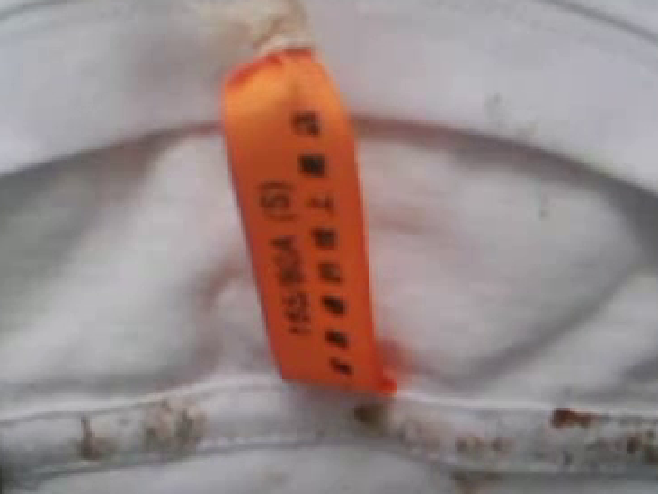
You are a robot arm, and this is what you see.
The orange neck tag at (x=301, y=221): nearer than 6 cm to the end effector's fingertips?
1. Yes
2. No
1
